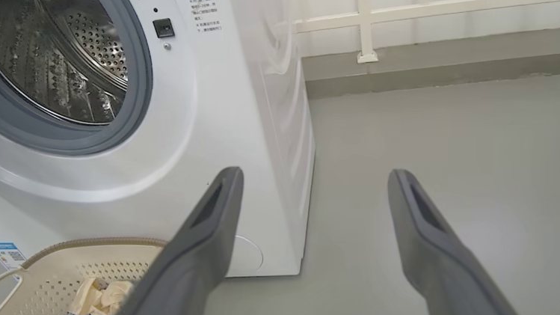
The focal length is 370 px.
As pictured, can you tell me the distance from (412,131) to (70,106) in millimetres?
772

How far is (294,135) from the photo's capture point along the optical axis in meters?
0.666

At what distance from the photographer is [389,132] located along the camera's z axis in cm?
97.2

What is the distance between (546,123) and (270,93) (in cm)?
75.0

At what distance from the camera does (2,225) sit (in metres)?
0.661

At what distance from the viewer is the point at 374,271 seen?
0.632 meters

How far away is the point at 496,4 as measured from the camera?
1.056 metres

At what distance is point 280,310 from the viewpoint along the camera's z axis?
61.4 cm

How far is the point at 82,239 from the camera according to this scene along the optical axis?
0.654m

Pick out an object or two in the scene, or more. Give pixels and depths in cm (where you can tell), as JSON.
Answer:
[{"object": "white railing", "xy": [490, 1], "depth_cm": 105.4}, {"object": "drum", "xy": [42, 30]}, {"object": "basket", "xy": [42, 298], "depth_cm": 64.4}]

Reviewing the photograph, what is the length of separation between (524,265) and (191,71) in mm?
579

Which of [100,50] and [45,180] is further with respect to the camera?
[100,50]

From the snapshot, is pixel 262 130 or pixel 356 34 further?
pixel 356 34

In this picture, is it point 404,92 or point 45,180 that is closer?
point 45,180

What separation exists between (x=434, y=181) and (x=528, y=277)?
0.262 metres

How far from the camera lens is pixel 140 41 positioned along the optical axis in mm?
441

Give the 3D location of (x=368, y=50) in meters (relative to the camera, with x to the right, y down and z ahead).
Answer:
(0.293, -0.354, 1.188)

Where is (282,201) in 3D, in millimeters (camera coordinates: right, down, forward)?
(5, 64, 552)
